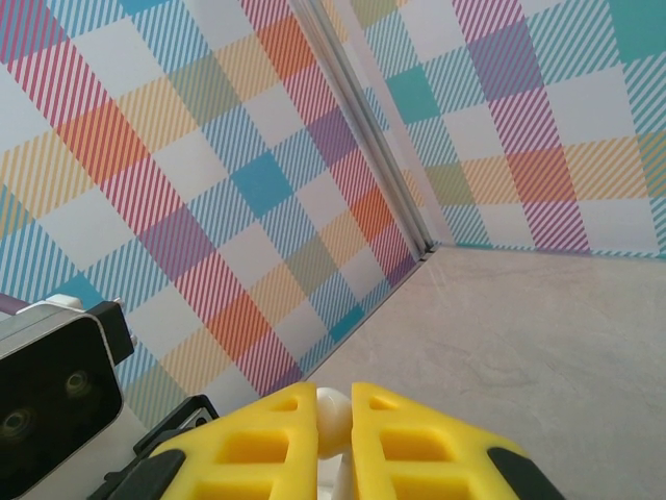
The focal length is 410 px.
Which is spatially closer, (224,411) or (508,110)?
(508,110)

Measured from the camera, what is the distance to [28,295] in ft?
1.75

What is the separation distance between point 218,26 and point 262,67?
0.09 metres

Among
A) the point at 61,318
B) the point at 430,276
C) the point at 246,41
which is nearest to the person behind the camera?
the point at 61,318

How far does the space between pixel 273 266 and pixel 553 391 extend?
1.511 feet

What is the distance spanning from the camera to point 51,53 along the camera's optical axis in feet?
1.75

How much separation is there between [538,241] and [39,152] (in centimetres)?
75.7

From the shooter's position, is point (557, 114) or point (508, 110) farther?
point (508, 110)

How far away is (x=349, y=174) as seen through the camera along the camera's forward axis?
0.80 meters

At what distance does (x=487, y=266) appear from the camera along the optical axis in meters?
0.70

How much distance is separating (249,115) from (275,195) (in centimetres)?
14.0

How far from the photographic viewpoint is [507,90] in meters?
0.57

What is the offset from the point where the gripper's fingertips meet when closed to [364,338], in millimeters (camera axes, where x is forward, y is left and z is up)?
(607, -61, -113)

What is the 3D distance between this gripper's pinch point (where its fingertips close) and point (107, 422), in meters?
0.09

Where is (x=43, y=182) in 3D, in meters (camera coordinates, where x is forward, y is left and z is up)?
(0.535, 0.377, 0.091)

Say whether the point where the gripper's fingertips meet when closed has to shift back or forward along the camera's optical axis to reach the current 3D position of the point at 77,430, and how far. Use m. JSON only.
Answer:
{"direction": "forward", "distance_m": 0.032}

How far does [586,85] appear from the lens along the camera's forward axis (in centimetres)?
49.5

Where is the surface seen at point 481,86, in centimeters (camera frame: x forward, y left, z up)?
(59.6, -22.5, 24.1)

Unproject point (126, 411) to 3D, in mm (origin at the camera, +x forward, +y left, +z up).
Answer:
(157, 78, -62)

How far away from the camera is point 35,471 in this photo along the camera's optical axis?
0.12 meters

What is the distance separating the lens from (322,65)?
2.474 feet

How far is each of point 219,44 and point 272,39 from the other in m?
0.10

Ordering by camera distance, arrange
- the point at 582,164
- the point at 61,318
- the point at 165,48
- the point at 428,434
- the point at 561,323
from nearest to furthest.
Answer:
the point at 428,434
the point at 61,318
the point at 561,323
the point at 582,164
the point at 165,48

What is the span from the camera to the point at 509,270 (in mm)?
663

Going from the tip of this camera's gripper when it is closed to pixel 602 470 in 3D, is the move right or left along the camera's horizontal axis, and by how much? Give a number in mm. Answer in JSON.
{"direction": "right", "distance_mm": 242}

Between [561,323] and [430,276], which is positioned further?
[430,276]

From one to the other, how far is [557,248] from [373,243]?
0.34 metres
